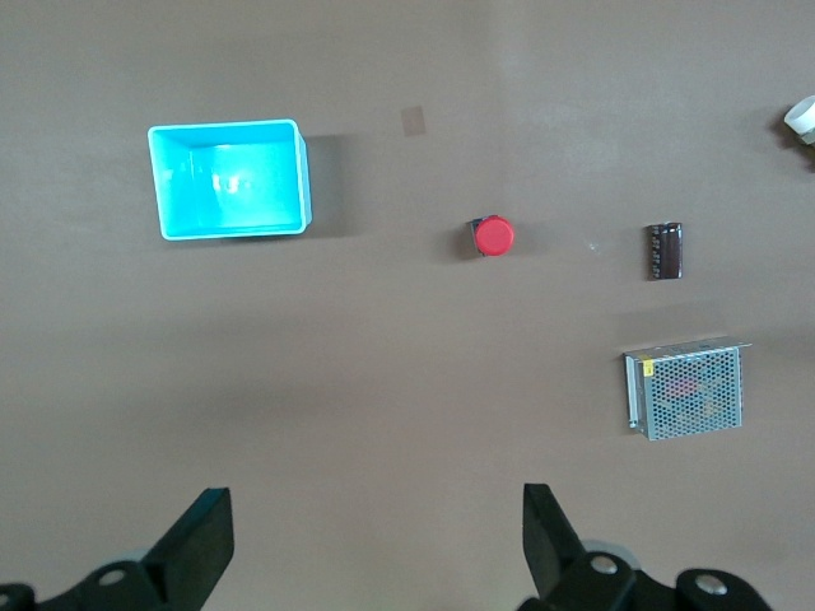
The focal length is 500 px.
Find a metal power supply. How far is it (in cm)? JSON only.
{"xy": [683, 385], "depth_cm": 56.1}
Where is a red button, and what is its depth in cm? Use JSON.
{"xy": [493, 234], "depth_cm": 48.7}
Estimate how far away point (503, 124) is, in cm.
53.8
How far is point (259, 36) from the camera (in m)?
0.519
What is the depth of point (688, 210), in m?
0.558
